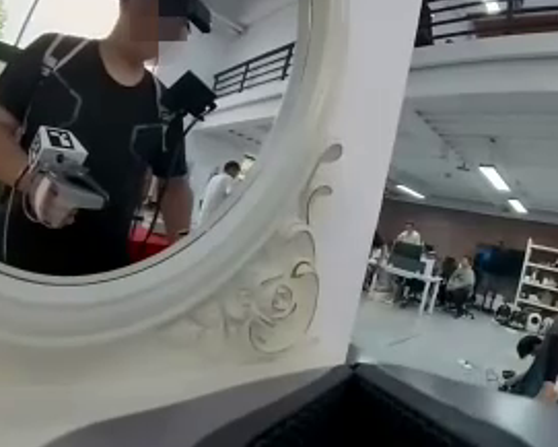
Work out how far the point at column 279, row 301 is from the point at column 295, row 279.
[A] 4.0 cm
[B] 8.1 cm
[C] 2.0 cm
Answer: A
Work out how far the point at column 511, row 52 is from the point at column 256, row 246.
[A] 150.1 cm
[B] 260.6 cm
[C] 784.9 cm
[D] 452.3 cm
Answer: B
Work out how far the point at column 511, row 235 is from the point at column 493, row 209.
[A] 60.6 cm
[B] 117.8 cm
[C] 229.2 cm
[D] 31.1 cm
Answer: A
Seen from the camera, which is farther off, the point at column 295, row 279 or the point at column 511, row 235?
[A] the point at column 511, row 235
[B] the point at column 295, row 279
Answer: A
